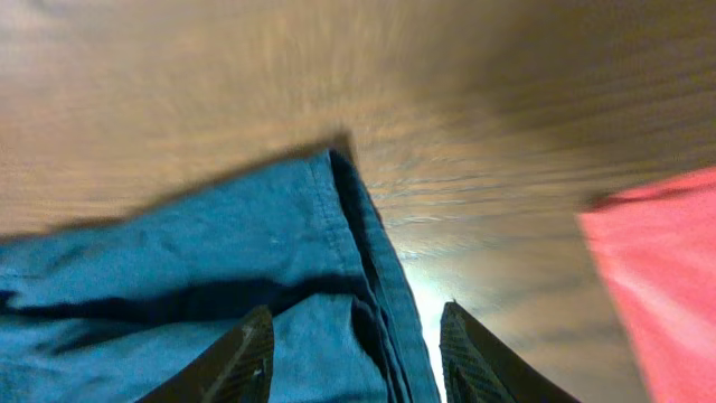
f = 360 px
To keep the part of the red cloth at (650, 228) in view, which half of the photo should you cover, the right or left?
[1] right
[2] left
[2] left
After mirroring the image left-to-right, is the red cloth at (650, 228) on the right or left side?
[1] left
[2] right
[1] left
